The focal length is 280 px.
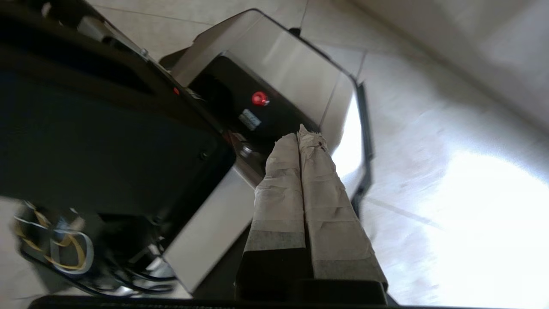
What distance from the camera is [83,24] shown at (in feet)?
1.191

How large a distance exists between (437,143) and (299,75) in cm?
34.3

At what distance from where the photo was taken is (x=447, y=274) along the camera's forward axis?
58.1 centimetres

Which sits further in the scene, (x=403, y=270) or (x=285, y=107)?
(x=403, y=270)

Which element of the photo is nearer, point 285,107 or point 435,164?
point 285,107

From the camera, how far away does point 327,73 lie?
17.34 inches

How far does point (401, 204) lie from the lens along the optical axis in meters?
0.616

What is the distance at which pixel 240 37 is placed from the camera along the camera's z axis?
512 mm

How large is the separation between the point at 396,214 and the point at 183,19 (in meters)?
0.837

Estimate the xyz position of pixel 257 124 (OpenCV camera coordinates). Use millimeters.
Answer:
(-33, -57, 510)

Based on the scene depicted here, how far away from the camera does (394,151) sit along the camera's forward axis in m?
0.619

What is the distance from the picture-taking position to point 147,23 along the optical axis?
3.100 ft

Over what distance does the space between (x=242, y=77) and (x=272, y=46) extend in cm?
8.0

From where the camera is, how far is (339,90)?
0.433m

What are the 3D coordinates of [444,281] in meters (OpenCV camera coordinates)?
(0.359, 0.268, 0.583)

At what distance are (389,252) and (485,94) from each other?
38.7cm

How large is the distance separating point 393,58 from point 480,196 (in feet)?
1.116

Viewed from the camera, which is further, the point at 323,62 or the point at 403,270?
the point at 403,270

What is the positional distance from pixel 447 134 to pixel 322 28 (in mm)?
379

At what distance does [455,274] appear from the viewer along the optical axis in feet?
1.881

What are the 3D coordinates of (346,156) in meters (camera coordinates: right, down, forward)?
(0.113, 0.002, 0.442)
